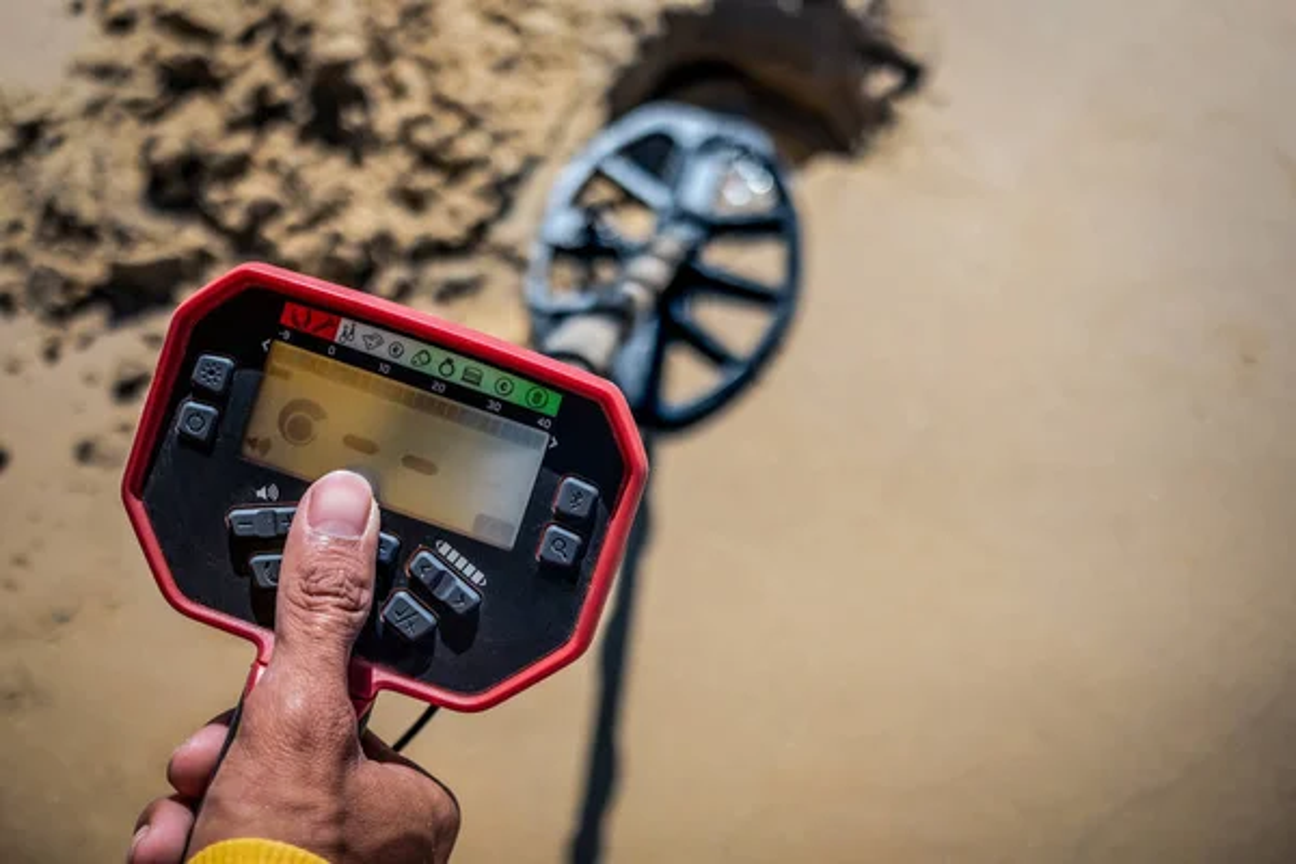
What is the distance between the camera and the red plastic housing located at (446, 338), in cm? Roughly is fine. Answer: 41 cm
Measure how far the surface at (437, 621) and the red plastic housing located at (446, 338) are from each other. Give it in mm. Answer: 81 mm
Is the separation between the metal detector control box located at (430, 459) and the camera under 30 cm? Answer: No
